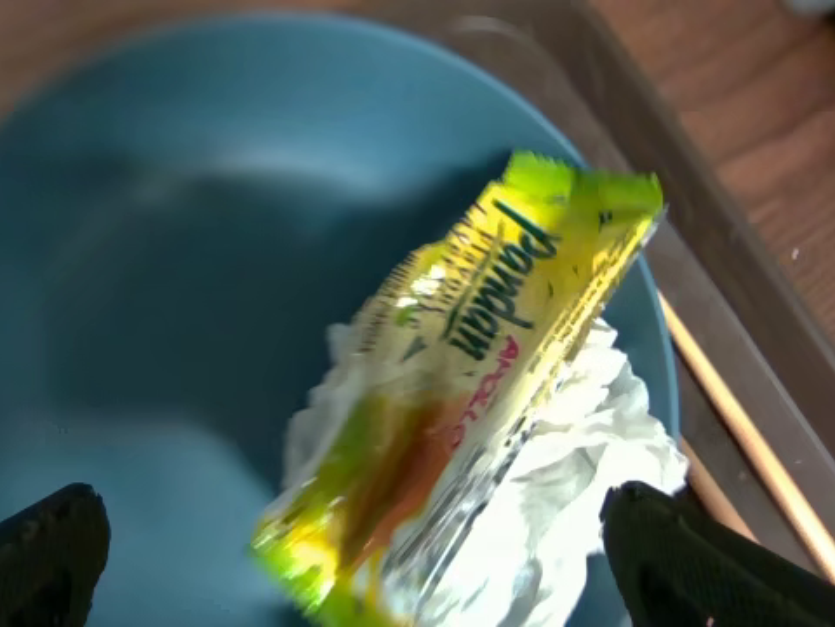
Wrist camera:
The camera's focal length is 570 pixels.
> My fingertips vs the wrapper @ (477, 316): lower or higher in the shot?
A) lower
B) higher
A
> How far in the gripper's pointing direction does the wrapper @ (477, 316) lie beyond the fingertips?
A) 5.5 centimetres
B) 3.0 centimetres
A
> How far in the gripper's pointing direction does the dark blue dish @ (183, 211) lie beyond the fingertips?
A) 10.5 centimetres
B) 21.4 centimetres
A
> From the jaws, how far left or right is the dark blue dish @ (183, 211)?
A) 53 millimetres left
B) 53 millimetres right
A
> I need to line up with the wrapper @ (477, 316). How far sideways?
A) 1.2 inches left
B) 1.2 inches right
B
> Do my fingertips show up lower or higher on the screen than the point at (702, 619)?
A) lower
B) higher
B
